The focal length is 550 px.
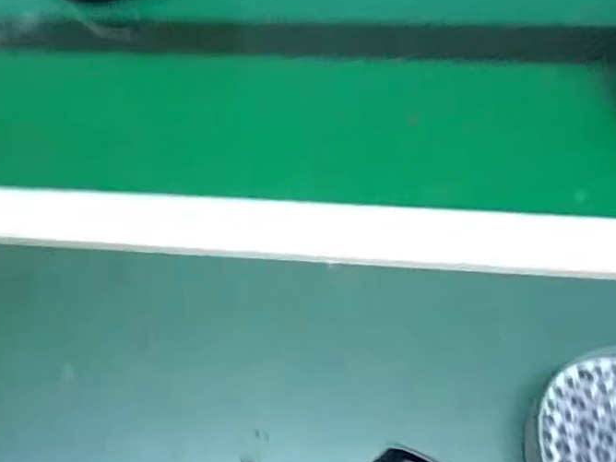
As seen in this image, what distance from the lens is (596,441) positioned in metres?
0.297

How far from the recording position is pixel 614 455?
11.58 inches

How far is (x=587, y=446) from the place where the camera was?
29.5 cm

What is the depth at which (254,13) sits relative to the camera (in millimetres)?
792

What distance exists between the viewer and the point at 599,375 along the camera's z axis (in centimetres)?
31.7

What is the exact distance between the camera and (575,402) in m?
0.308
